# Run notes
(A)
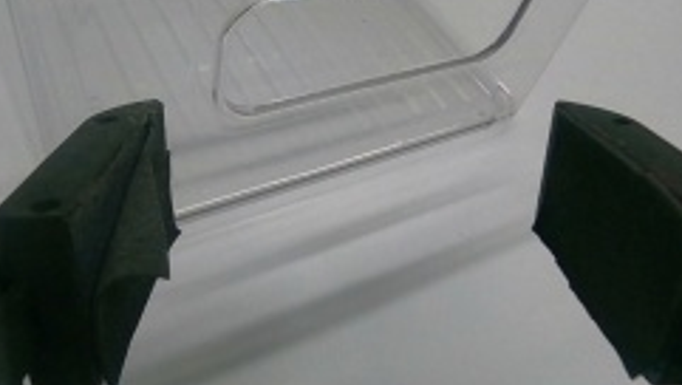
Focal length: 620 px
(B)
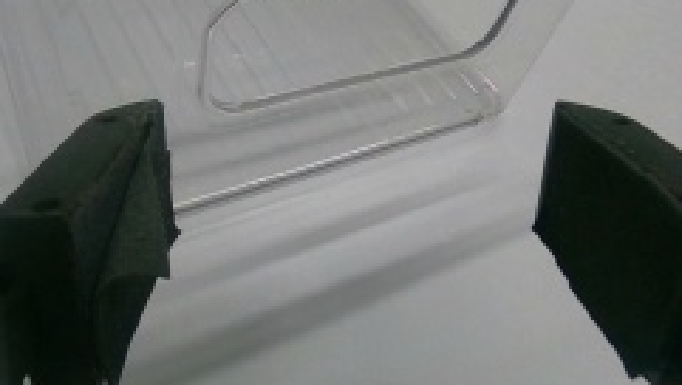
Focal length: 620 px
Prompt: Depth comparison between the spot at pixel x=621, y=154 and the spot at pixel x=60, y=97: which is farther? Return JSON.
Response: {"value": "spot at pixel x=60, y=97"}

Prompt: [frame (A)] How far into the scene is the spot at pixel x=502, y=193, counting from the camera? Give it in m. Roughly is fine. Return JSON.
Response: {"value_m": 0.20}

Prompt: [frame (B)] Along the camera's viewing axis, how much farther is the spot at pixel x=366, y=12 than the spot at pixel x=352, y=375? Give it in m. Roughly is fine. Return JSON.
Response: {"value_m": 0.09}

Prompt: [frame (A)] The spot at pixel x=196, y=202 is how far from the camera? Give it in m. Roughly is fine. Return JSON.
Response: {"value_m": 0.17}

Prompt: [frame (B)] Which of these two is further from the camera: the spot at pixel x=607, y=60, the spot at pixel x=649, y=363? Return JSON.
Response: {"value": "spot at pixel x=607, y=60"}

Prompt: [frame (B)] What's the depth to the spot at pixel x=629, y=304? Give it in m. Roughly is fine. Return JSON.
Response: {"value_m": 0.09}

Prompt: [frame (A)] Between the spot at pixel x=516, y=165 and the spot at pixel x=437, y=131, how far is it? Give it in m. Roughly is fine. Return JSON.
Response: {"value_m": 0.03}

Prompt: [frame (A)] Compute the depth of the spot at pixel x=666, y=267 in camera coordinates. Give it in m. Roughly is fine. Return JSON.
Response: {"value_m": 0.08}

